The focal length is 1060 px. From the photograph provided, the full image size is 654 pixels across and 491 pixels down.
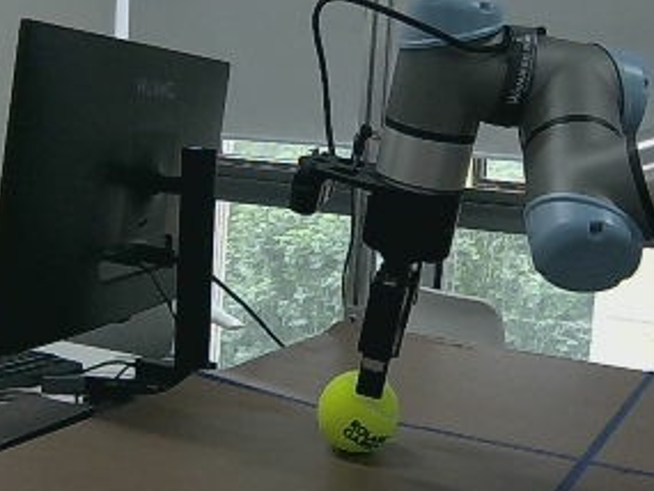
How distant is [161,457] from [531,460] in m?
0.308

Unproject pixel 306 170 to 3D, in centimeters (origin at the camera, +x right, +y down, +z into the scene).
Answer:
(-1.6, -5.9, 83.9)

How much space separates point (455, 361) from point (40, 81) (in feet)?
1.864

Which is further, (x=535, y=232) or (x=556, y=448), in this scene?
(x=556, y=448)

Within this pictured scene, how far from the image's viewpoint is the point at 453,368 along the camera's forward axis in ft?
3.957

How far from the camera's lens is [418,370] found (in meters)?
1.183

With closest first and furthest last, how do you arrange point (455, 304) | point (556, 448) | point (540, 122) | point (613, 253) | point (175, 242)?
point (613, 253), point (540, 122), point (556, 448), point (175, 242), point (455, 304)

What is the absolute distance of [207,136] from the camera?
54.61 inches

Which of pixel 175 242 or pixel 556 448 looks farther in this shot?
pixel 175 242

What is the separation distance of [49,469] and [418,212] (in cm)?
33.5

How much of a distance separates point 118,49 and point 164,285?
306 mm

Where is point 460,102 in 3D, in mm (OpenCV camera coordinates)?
(98, -106, 777)

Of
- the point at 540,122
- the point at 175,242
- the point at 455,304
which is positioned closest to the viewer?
the point at 540,122

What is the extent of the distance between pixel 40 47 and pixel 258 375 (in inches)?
15.66

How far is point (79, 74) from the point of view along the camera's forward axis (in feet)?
3.432

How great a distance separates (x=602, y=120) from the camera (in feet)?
2.472

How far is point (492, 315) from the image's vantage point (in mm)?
2049

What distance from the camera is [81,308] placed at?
112.5 centimetres

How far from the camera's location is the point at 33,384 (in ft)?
4.449

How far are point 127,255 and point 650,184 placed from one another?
2.160 ft

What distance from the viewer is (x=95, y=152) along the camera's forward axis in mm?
1101

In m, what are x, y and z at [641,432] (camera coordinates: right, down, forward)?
(0.297, 0.176, 1.014)

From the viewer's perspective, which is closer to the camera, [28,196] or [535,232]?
[535,232]
